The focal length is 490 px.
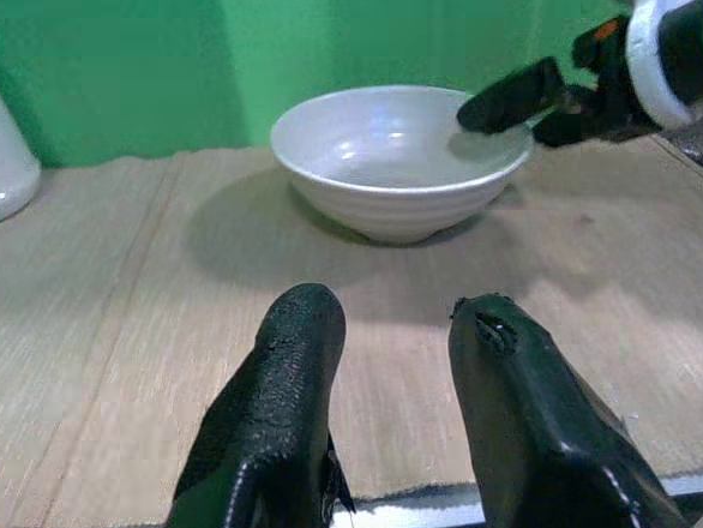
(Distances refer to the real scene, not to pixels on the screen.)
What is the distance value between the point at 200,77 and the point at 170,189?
0.305ft

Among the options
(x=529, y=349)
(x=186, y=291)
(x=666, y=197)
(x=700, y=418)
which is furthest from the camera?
(x=666, y=197)

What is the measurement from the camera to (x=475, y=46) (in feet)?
1.275

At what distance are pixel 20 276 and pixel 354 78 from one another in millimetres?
281

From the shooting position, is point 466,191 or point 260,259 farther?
point 260,259

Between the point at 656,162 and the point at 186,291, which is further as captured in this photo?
the point at 656,162

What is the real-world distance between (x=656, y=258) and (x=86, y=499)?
31.7 cm

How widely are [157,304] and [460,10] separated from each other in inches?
12.09

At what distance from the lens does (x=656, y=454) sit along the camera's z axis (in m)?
0.192

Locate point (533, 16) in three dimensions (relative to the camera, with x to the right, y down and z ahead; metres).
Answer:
(0.142, -0.194, 0.377)

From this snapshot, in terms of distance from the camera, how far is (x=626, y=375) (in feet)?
0.729

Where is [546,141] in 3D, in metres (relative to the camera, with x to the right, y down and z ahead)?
(0.117, -0.074, 0.289)

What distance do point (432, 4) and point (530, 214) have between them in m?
0.180

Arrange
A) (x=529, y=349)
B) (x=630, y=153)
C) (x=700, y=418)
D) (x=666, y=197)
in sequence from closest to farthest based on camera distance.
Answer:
(x=529, y=349) < (x=700, y=418) < (x=666, y=197) < (x=630, y=153)

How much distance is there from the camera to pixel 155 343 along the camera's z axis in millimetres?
255

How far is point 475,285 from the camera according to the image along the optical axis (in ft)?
0.905

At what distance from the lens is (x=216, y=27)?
364 millimetres

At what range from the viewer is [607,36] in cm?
23.5

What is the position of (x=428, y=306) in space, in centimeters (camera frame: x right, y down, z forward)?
(4.2, 2.3, 26.4)

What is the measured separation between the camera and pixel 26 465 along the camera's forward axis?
0.675 feet

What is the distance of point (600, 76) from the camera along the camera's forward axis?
9.52 inches

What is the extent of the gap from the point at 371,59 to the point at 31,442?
0.339 m

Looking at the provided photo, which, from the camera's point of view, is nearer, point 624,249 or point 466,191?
point 466,191
